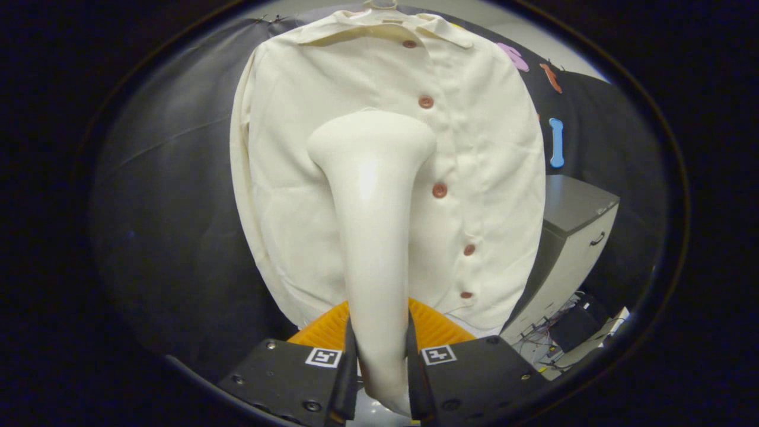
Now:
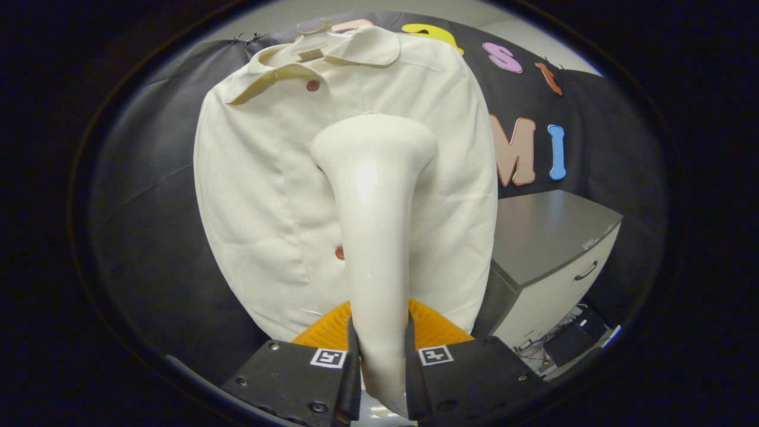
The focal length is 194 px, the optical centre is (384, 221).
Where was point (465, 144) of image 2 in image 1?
[525, 115]
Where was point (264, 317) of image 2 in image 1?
[313, 293]
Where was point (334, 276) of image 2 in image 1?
[428, 220]
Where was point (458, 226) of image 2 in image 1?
[526, 176]
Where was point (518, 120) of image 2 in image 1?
hidden
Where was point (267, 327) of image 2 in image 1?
[314, 306]
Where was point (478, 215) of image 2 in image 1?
[536, 170]
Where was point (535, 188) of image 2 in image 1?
hidden
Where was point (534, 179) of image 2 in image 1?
hidden
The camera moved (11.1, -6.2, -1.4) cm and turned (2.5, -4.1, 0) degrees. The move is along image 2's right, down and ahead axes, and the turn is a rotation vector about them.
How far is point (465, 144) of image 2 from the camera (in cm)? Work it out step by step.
Same point in image 1: (525, 115)
Lens distortion: too large to triangulate
Estimated depth: about 16.7 cm
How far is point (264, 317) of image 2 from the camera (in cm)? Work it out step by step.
Same point in image 1: (313, 293)
Lens distortion: too large to triangulate
Estimated depth: about 21.4 cm
